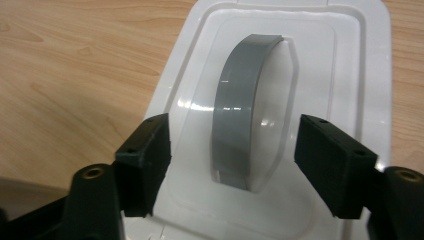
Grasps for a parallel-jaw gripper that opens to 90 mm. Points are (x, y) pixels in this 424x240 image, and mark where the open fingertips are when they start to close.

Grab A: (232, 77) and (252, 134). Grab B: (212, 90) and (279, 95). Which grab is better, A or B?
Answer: B

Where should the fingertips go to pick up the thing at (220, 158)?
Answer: [[210, 98], [275, 109]]

